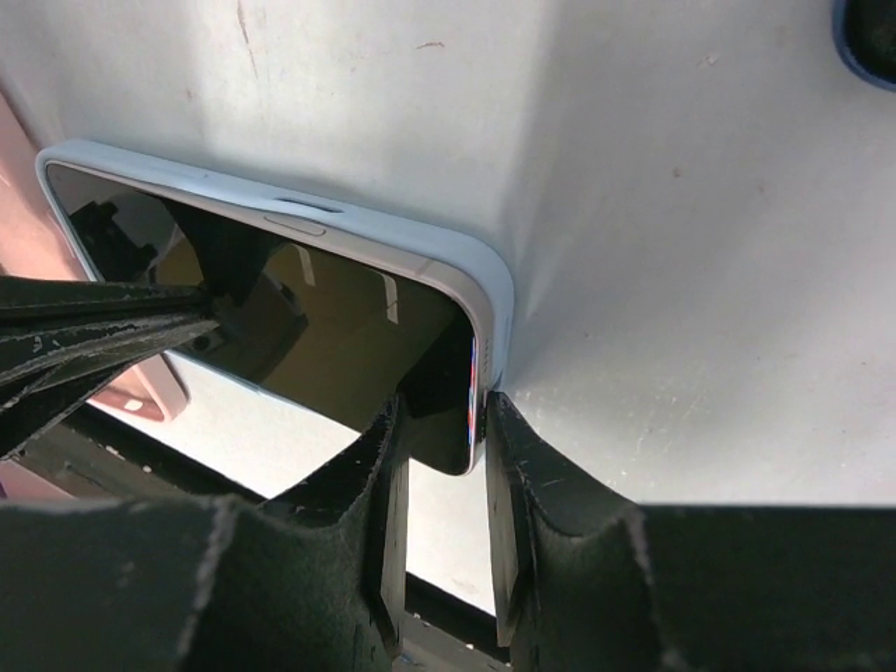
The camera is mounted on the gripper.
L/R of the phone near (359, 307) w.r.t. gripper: left
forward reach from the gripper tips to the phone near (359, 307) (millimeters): 10
